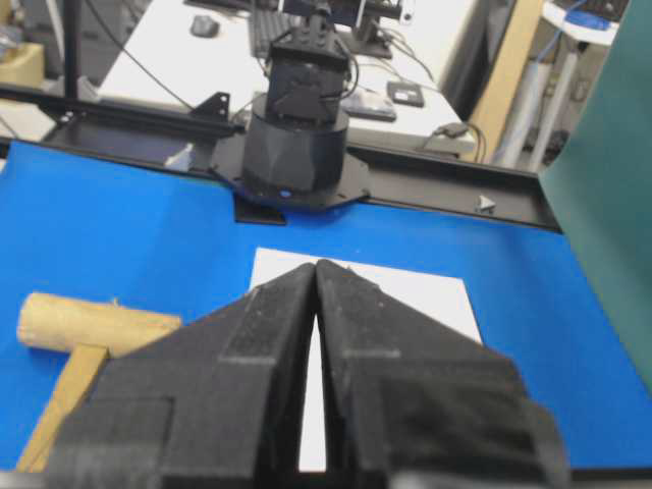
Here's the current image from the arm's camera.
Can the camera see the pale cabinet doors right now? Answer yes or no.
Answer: no
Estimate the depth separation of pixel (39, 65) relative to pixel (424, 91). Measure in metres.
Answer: 1.239
